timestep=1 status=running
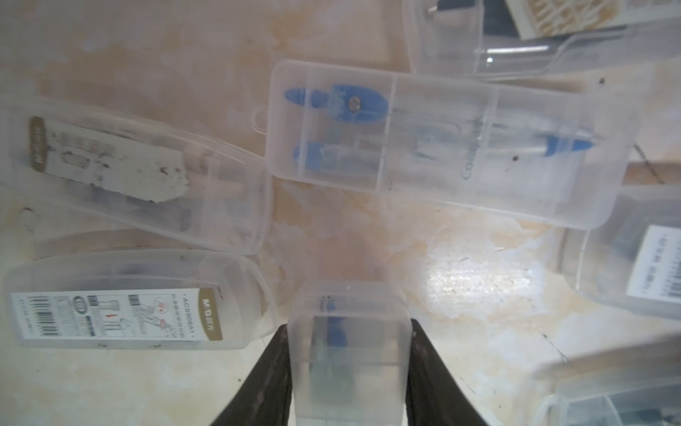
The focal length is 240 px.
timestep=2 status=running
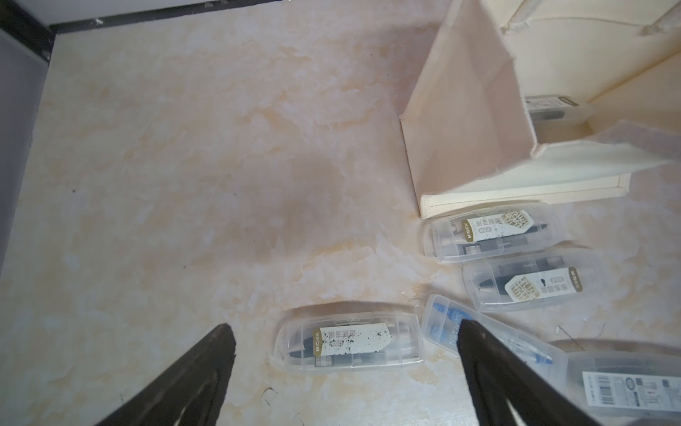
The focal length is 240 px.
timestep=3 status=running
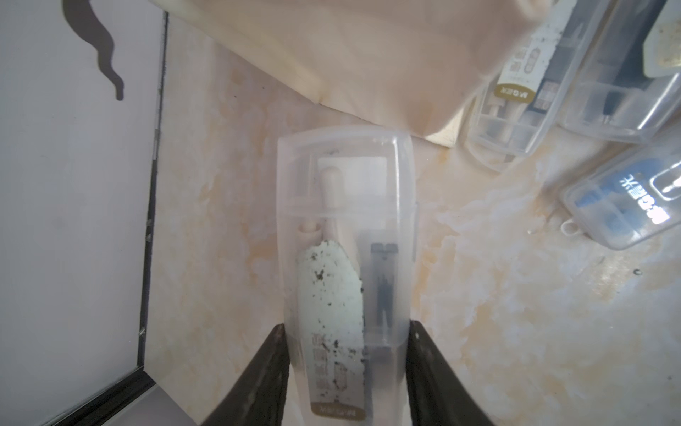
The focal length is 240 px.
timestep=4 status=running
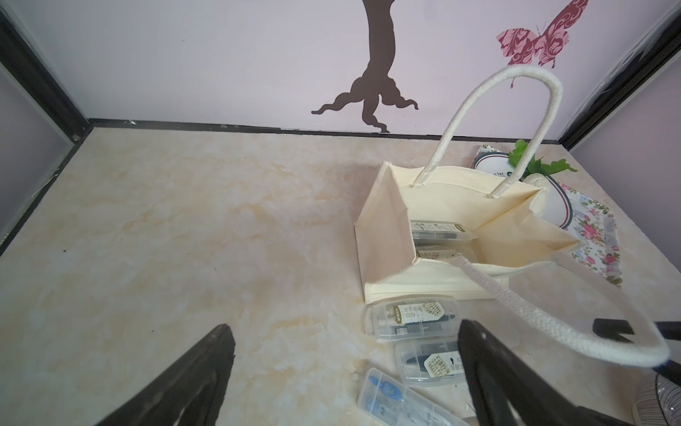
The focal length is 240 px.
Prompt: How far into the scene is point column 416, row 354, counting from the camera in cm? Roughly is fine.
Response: 30

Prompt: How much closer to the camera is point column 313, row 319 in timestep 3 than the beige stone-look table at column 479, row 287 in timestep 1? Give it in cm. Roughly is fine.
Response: 3

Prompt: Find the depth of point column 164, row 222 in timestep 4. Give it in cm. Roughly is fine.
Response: 36

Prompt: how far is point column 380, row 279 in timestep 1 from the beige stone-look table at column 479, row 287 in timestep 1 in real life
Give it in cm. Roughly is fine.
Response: 4

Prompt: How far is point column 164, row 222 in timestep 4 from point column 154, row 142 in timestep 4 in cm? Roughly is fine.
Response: 18

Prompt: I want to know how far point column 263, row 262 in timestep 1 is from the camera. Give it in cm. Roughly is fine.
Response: 12

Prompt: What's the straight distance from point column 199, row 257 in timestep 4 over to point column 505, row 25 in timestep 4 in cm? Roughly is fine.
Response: 67

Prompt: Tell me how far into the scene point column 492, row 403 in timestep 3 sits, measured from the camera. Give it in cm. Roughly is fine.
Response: 19

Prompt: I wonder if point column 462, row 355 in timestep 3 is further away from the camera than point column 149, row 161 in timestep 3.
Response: No

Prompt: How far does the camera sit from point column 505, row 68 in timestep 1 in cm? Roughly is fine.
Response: 9

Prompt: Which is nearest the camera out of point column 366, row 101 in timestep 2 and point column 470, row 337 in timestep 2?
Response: point column 470, row 337 in timestep 2

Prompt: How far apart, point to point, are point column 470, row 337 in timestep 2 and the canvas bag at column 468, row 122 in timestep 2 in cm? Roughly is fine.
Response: 14

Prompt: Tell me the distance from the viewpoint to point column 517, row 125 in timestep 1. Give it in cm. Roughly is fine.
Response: 9

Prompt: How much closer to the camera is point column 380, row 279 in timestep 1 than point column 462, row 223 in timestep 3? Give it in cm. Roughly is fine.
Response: 7

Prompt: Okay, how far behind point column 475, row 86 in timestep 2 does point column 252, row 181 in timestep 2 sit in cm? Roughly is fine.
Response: 12

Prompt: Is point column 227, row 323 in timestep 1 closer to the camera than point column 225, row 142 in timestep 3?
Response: Yes

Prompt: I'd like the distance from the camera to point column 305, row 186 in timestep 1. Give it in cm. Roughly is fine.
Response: 11

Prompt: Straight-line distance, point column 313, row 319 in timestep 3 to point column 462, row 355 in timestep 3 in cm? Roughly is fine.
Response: 18

